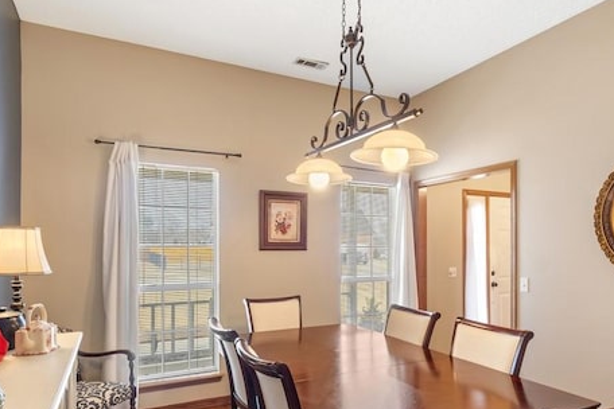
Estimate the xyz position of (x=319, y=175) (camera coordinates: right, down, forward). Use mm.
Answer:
(83, -171, 2630)

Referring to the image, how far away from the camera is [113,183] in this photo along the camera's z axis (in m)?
3.51

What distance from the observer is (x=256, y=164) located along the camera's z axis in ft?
13.5

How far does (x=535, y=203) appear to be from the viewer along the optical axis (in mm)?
3273

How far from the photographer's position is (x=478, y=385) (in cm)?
185

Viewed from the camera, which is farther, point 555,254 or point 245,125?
point 245,125

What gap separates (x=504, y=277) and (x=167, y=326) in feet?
13.0

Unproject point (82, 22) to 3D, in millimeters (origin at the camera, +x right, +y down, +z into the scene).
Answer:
(-1647, -1342, 3428)

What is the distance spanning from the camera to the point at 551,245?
311 cm

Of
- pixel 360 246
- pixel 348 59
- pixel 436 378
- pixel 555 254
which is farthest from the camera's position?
pixel 360 246

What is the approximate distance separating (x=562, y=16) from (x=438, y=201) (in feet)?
7.55

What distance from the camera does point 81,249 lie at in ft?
11.4

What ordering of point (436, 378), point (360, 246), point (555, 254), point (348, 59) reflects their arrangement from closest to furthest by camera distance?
point (436, 378) → point (555, 254) → point (348, 59) → point (360, 246)

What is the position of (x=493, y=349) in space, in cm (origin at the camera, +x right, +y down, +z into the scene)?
(100, 77, 220)

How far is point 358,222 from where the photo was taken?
15.0ft

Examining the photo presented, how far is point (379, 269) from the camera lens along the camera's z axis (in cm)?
466

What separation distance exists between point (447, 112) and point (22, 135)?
11.9 ft

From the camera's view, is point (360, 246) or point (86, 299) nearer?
point (86, 299)

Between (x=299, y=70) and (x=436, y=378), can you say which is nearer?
(x=436, y=378)

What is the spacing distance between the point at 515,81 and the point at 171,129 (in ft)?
9.55

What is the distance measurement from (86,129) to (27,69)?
555mm

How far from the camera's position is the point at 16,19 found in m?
3.30

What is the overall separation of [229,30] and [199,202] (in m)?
1.44
